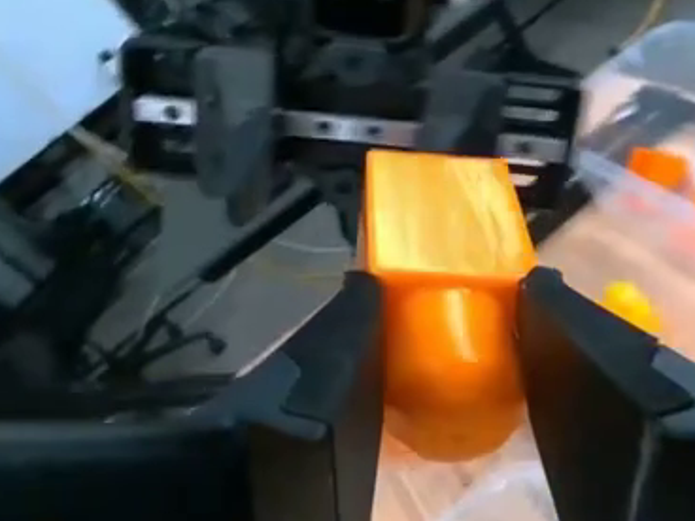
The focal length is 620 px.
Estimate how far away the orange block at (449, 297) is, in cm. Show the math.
Real span ≈ 6.3 cm
Opposite edges: (449, 157), (449, 459)
Apparent span = 459 − 157 = 302 px
Depth = focal length × real span ÷ apparent span = 620 × 6.3 ÷ 302 = 12.9 cm
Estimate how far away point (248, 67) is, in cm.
22.7
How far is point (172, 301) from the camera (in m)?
3.163
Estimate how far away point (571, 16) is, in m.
3.158
